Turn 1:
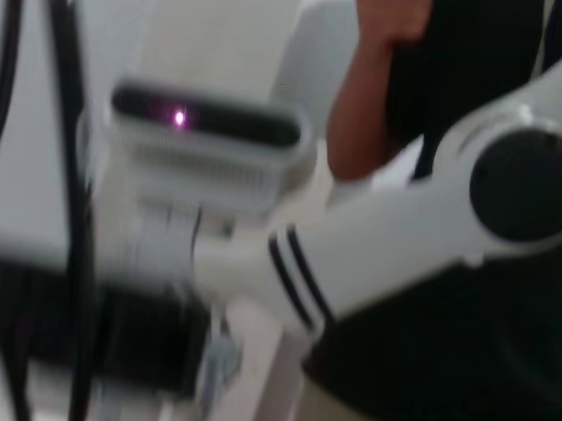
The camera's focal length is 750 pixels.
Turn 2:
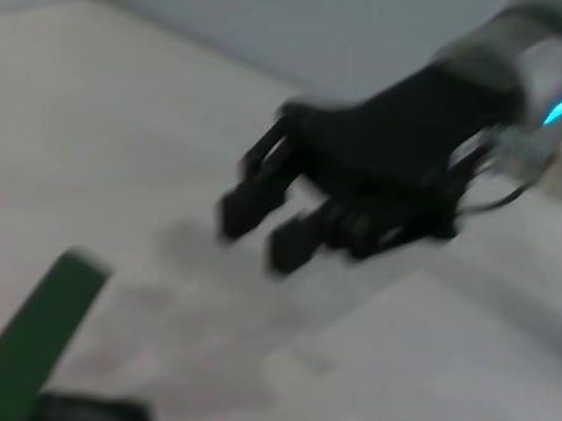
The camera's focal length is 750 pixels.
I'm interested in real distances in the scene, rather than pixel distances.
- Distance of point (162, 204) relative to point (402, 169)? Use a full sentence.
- Measured in 3D, the distance from point (402, 169) to point (162, 204) is 0.21 m.
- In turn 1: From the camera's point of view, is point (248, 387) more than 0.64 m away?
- yes
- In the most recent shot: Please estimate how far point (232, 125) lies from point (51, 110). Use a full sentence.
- A string stretched from point (232, 125) to point (51, 110) would measure 0.16 m.
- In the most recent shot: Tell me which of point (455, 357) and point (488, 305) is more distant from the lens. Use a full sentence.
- Between point (455, 357) and point (488, 305), the more distant from the lens is point (488, 305).
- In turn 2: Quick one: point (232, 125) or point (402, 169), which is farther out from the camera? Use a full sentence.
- Depth comparison of point (402, 169) and point (232, 125): the farther is point (232, 125).
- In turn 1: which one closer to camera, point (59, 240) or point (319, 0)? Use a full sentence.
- Out of point (59, 240) and point (319, 0), closest to the camera is point (59, 240).
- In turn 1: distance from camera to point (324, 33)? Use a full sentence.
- The estimated depth of point (324, 33) from the camera is 1.54 m.
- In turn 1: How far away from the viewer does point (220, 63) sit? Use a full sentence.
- Relative to the camera, point (220, 63) sits at a depth of 1.46 m.
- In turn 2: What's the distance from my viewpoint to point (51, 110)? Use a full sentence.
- The camera sees point (51, 110) at a depth of 0.53 m.
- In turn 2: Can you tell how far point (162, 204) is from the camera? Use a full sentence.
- The distance between the lens and point (162, 204) is 0.48 m.
